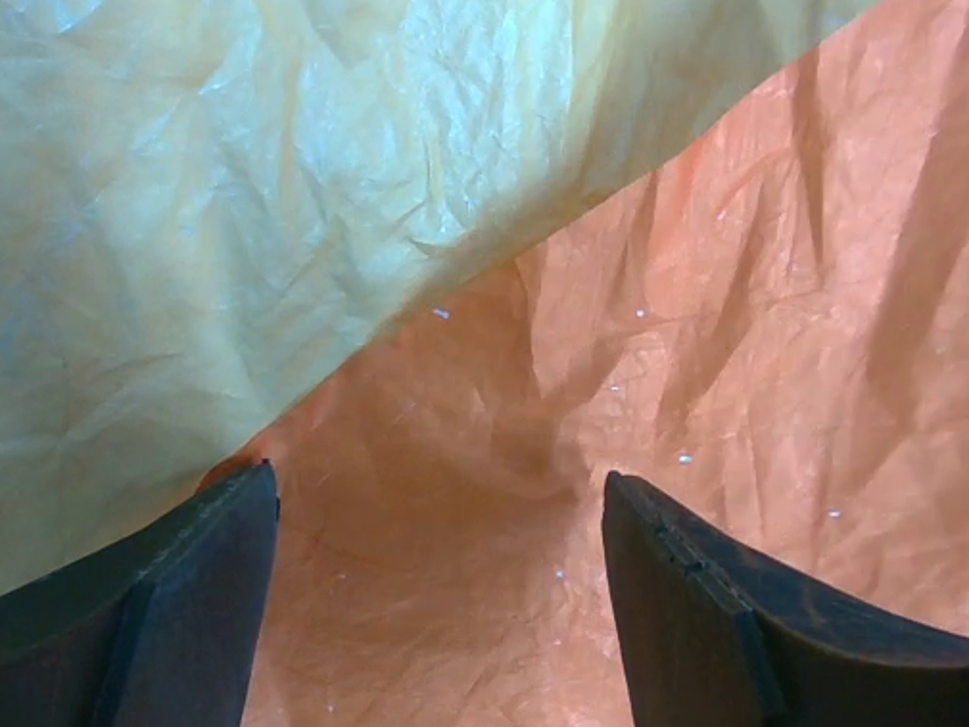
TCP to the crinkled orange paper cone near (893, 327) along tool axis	0.059 m.
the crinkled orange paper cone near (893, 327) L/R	Right.
